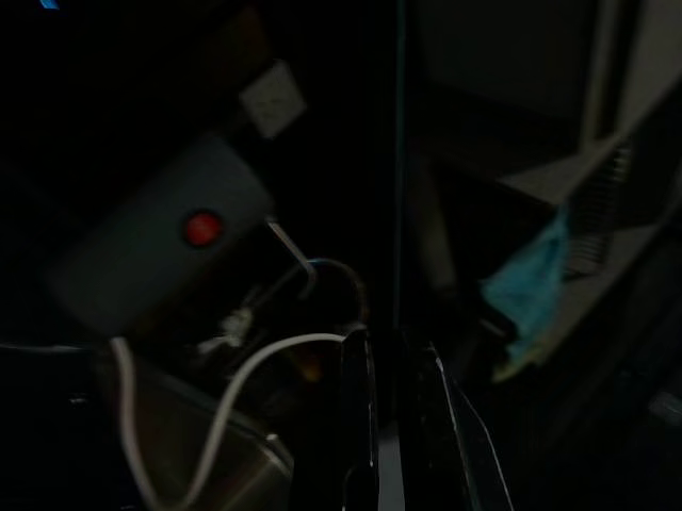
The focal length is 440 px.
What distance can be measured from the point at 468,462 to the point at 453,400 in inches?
0.52

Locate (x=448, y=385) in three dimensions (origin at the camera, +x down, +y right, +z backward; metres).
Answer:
(0.025, 0.019, -0.082)

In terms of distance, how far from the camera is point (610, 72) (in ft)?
1.89

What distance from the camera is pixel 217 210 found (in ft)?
1.52

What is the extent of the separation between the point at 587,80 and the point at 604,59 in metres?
0.03

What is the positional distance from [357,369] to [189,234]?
16.03 inches

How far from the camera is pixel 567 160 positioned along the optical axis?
2.111ft

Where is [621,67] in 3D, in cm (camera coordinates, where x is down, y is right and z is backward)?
(-25.1, 37.1, -57.8)

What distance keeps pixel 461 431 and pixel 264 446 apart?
2.441 feet

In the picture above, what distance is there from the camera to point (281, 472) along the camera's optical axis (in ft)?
2.37

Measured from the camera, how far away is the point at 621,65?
575mm

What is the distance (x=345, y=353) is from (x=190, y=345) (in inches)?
23.45

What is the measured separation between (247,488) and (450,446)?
756mm

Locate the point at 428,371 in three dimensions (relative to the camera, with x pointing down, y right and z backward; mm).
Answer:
(23, 17, -86)

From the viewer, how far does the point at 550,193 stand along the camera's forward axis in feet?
2.10

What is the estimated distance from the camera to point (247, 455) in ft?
2.38

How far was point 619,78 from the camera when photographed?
58.7 centimetres

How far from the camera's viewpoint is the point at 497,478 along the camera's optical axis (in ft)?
0.22
